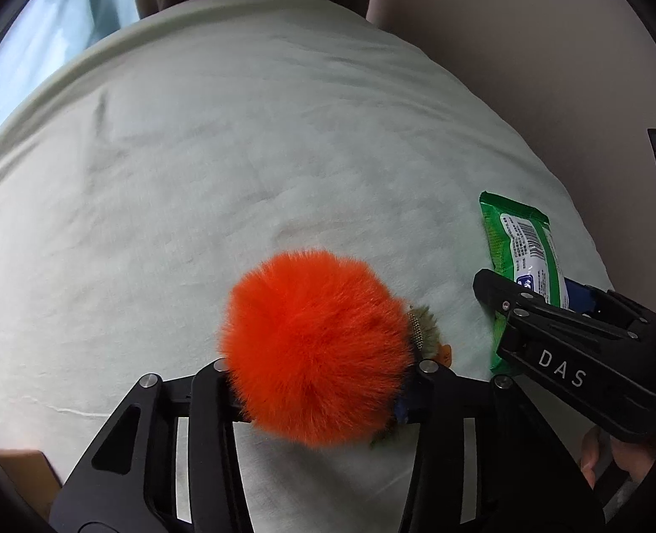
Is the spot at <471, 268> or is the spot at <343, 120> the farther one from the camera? spot at <343, 120>
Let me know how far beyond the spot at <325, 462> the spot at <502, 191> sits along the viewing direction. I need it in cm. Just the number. 7.6
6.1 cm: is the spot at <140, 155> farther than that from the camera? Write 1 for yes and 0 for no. 1
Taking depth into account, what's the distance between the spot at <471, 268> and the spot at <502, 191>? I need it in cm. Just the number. 8.5
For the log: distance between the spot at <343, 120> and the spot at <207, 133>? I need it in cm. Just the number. 9.4
